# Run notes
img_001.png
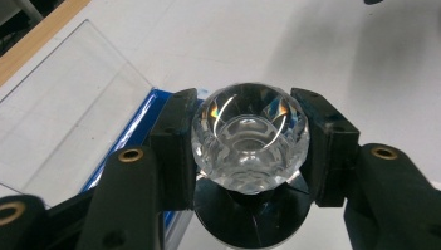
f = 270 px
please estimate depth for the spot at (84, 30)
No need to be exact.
23 centimeters
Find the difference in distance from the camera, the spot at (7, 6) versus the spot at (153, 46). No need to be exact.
112 centimeters
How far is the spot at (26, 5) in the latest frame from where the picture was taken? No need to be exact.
147 centimeters
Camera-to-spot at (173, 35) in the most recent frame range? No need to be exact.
35 centimeters
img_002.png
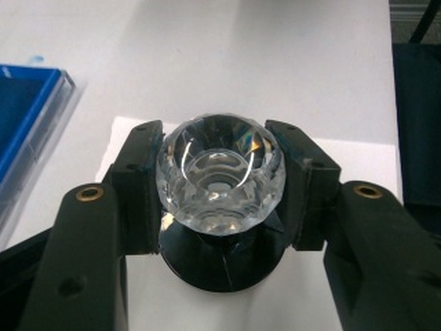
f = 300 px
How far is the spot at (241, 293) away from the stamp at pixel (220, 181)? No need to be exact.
6 centimeters
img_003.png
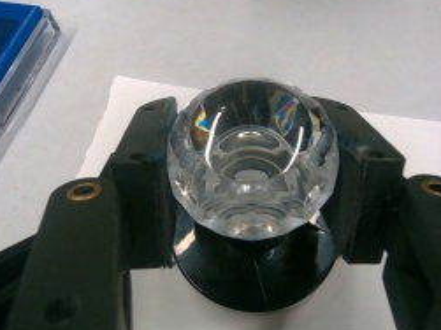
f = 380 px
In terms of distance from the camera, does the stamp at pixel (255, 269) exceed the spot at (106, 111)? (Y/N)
N
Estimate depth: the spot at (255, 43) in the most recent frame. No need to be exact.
17 centimeters
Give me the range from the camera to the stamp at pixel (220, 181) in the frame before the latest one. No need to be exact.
8 centimeters
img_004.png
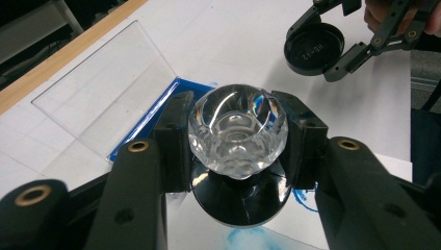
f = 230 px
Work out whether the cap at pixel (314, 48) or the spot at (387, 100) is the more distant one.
the spot at (387, 100)
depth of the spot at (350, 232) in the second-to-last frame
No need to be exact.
9 centimeters
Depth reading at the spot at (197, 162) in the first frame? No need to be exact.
9 centimeters
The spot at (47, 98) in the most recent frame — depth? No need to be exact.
19 centimeters
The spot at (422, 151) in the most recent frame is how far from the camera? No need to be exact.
28 centimeters
